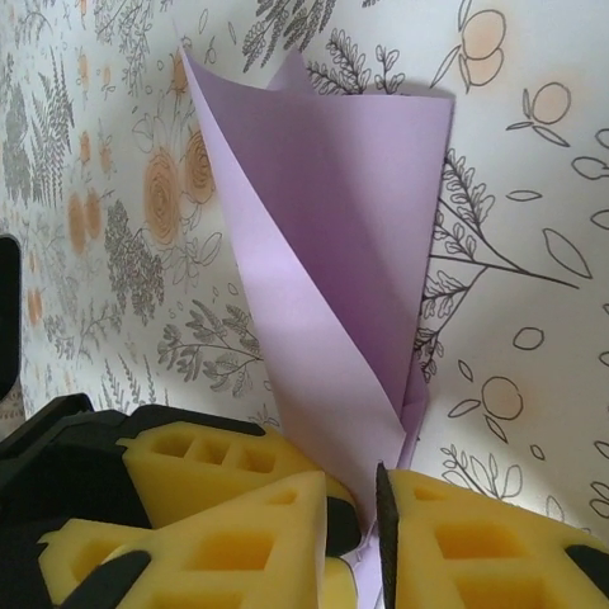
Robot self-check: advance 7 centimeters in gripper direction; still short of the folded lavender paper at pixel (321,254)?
no

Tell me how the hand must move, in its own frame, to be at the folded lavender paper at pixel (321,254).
left: 0.7 centimeters, then up: 3.2 centimeters, then forward: 4.5 centimeters

